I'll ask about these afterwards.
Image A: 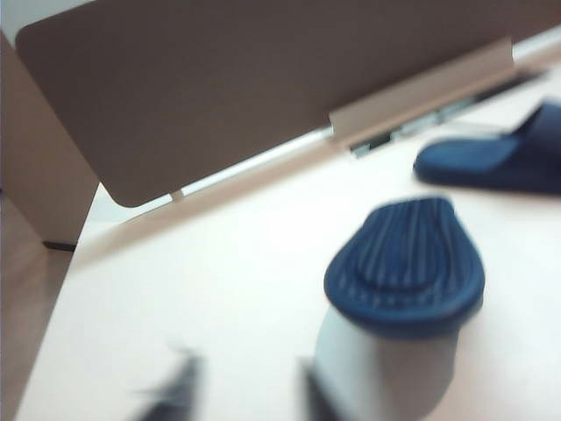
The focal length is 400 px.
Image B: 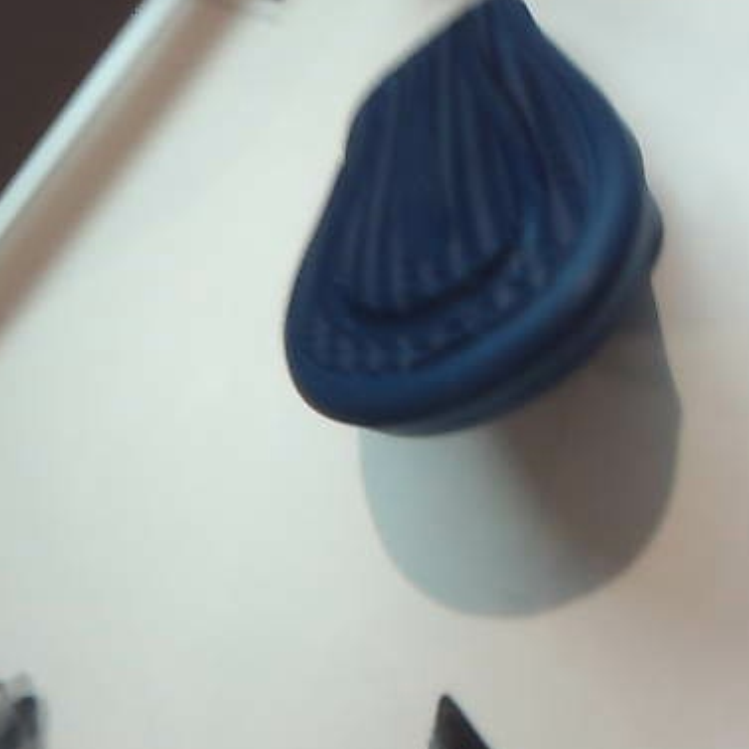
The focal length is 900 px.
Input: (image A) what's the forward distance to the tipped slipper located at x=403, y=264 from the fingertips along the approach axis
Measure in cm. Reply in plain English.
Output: The approach depth from the fingertips to the tipped slipper located at x=403, y=264 is about 16.6 cm.
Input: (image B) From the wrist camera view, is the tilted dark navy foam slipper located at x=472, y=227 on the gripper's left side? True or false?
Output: false
